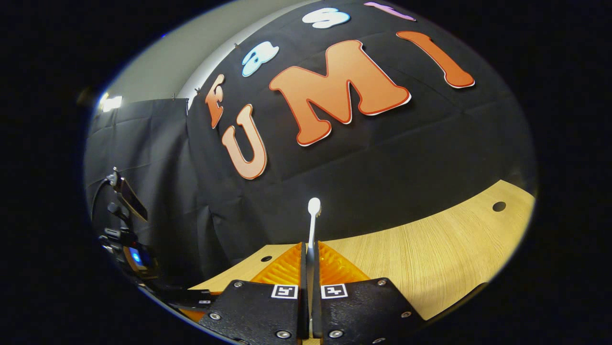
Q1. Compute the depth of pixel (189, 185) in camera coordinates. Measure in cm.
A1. 76.6 centimeters

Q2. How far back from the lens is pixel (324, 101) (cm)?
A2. 38.6 centimeters

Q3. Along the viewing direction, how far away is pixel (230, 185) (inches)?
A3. 28.8 inches

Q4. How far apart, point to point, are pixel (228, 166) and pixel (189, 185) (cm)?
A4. 37.8 centimeters

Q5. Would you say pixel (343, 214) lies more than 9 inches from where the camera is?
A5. yes

